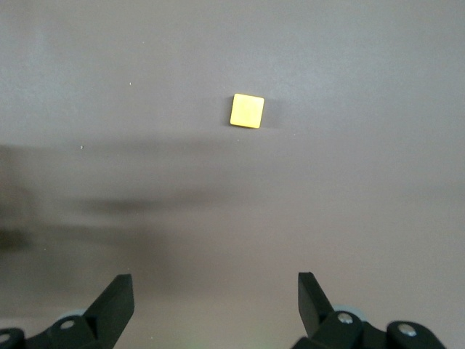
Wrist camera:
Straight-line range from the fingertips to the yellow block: 350 mm.
